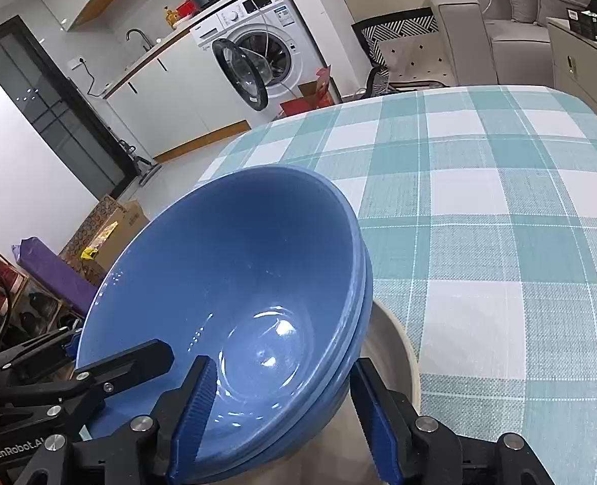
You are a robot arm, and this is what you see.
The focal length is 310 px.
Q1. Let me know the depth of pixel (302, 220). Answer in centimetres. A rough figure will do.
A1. Roughly 17 centimetres.

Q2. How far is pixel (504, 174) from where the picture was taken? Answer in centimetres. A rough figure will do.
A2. Roughly 27 centimetres.

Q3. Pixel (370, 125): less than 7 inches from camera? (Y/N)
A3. N.

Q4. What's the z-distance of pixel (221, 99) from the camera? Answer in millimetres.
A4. Roughly 1919 millimetres.

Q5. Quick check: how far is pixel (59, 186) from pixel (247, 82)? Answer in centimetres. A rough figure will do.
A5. Roughly 122 centimetres.

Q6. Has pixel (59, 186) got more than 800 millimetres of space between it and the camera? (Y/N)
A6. Y.

